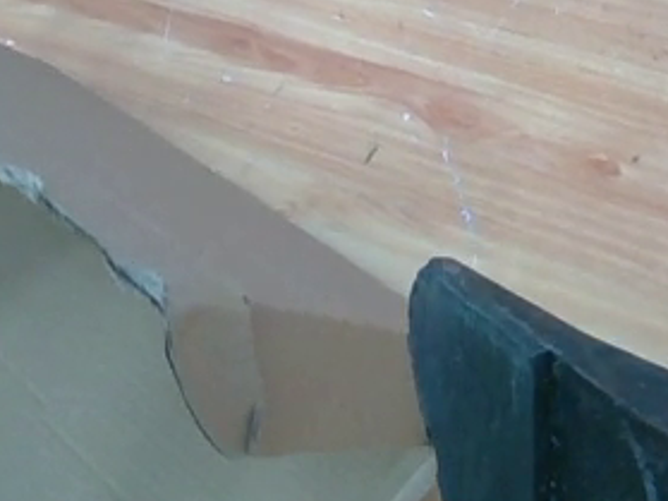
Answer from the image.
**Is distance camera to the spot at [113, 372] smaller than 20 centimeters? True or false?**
False.

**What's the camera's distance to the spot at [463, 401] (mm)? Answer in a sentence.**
In this image, the depth of the spot at [463, 401] is roughly 129 millimeters.

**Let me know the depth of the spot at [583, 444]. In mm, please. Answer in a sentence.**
Seen from the camera, the spot at [583, 444] lies at a depth of 96 millimeters.

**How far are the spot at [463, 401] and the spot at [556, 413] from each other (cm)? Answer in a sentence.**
The segment joining the spot at [463, 401] and the spot at [556, 413] has a length of 2.8 centimeters.

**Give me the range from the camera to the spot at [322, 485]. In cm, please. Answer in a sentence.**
The distance between the lens and the spot at [322, 485] is 31.0 centimeters.

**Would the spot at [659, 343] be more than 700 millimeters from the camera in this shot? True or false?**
False.

